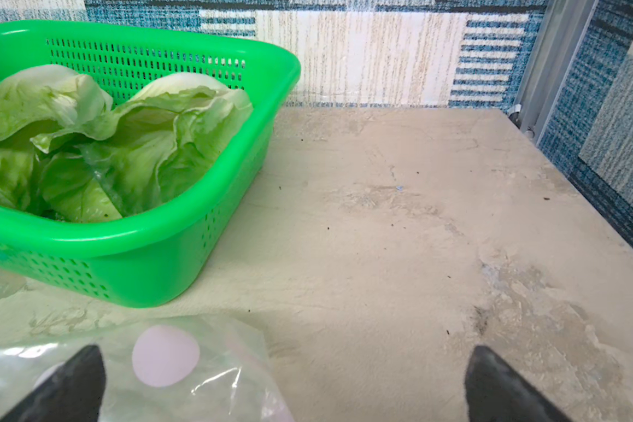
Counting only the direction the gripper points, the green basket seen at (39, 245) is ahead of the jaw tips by seven centimetres.
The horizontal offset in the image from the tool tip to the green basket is twelve centimetres left.
